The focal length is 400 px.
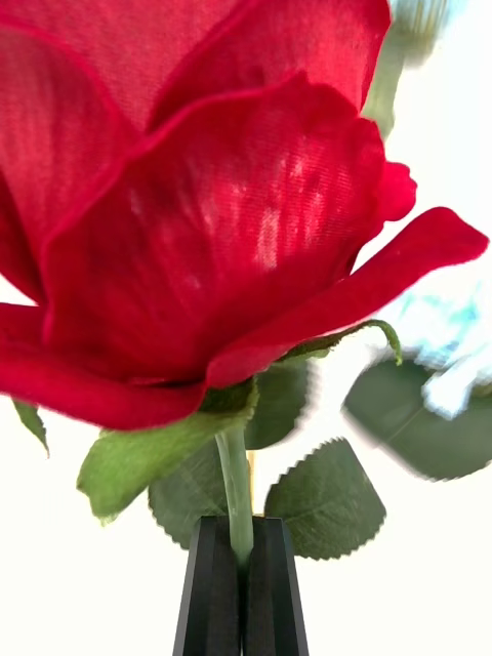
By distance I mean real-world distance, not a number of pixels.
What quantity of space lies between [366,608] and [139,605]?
14.6 cm

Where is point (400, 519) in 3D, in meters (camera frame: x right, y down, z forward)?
(0.107, 0.131, 0.272)

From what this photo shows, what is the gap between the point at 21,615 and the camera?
0.19m

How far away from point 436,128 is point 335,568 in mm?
337

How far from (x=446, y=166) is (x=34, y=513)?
370mm

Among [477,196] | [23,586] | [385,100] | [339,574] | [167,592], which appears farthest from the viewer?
[477,196]

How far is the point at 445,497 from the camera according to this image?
0.947 feet

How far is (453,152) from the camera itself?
0.33m

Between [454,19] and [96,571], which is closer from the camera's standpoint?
[96,571]

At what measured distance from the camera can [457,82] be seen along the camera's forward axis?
33.9 cm

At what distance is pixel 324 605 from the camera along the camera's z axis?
0.806ft

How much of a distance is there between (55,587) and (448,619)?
10.32 inches

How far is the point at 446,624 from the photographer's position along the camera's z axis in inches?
10.94

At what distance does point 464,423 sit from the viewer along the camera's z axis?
22.9 cm

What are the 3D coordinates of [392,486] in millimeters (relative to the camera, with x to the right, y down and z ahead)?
(101, 107, 271)

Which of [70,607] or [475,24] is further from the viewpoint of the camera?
[475,24]

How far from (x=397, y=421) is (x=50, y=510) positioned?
0.20m

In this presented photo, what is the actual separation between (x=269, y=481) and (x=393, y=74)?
31.3cm

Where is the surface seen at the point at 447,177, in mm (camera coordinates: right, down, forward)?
(165, -122, 323)

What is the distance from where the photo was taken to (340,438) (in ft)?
0.84

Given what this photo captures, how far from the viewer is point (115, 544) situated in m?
0.21

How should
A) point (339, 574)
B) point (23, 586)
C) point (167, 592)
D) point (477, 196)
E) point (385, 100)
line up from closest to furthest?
point (23, 586), point (167, 592), point (339, 574), point (385, 100), point (477, 196)

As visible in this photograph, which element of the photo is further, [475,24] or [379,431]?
[475,24]
